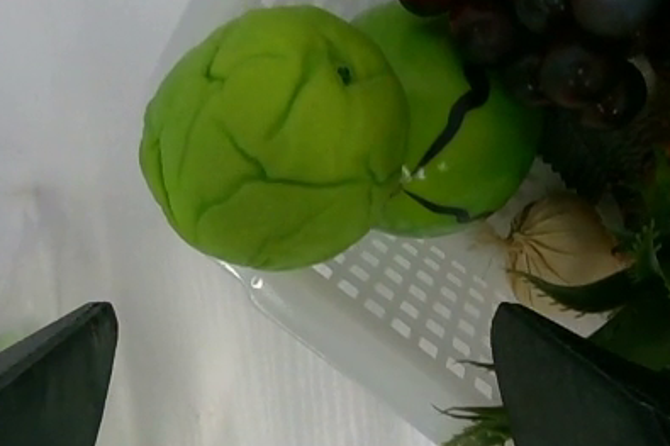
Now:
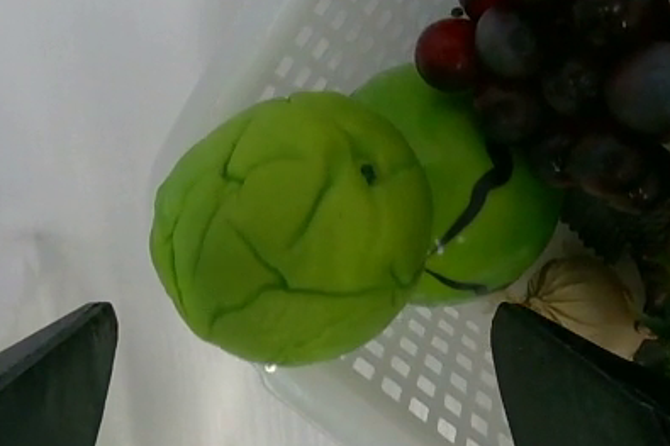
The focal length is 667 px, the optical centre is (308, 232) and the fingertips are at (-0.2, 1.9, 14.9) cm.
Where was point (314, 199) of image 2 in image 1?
[291, 93]
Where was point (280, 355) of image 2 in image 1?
[262, 252]
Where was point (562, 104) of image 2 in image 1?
[533, 21]
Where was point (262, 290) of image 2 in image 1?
[242, 182]
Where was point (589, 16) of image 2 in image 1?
out of view
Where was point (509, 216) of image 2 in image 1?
[487, 138]
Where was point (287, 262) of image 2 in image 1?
[266, 152]
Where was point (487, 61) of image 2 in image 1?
out of view
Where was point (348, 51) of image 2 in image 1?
out of view
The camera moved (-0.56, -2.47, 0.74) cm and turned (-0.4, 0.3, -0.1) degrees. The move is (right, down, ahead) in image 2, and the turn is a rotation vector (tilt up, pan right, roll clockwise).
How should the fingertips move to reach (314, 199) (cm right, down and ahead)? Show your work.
In image 1: (291, 93)
Lens distortion: small
With the camera's turn undone = (291, 93) rotated by (0.4, -0.3, 0.1) degrees = (288, 88)
Parallax in y = 88 - 199 = -111 px
Pixels from centre = 88 - 232 = -144 px
Depth = (focal length * move down - pixels from centre * move ahead) / parallax = (667 * (-2.47) - (-144) * 0.74) / (-111) = (-1647.49 - (-106.56)) / (-111) = -1540.93 / (-111) = 13.9 cm
Right of the camera = (x - centre x) * depth / focal length = (314 - 308) * 13.9 / 667 = 0.1 cm
Down from the camera = (y - centre y) * depth / focal length = (199 - 232) * 13.9 / 667 = -0.7 cm
From the fingertips = (right, down, depth) - fingertips = (0.1, -0.7, 13.9) - (-0.2, 1.9, 14.9) = (0.3, -2.6, -1.0) cm
Would the fingertips close on that exact spot? no
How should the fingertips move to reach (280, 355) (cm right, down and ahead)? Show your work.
In image 1: (262, 252)
Lens distortion: small
With the camera's turn undone = (262, 252) rotated by (0.4, -0.3, 0.1) degrees = (258, 247)
Parallax in y = 247 - 355 = -108 px
Pixels from centre = 247 - 232 = 15 px
Depth = (focal length * move down - pixels from centre * move ahead) / parallax = (667 * (-2.47) - 15 * 0.74) / (-108) = (-1647.49 - 11.1) / (-108) = -1658.59 / (-108) = 15.4 cm
Right of the camera = (x - centre x) * depth / focal length = (280 - 308) * 15.4 / 667 = -0.6 cm
Down from the camera = (y - centre y) * depth / focal length = (355 - 232) * 15.4 / 667 = 2.8 cm
From the fingertips = (right, down, depth) - fingertips = (-0.6, 2.8, 15.4) - (-0.2, 1.9, 14.9) = (-0.4, 0.9, 0.5) cm
Would the fingertips close on that exact spot? yes
